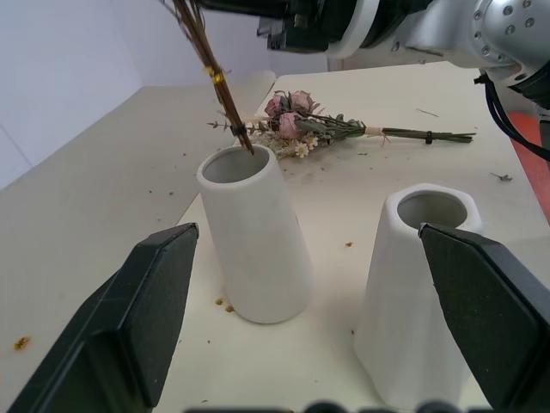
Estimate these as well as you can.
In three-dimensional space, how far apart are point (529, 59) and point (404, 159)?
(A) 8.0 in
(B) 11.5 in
A
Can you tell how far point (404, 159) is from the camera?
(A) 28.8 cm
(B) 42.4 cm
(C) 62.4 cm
B
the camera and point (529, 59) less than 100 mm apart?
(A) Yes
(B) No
B
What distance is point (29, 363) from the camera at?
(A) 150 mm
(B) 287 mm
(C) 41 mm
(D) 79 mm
B
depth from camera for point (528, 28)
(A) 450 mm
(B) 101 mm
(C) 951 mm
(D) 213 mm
D
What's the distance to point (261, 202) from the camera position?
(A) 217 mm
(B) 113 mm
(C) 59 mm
A
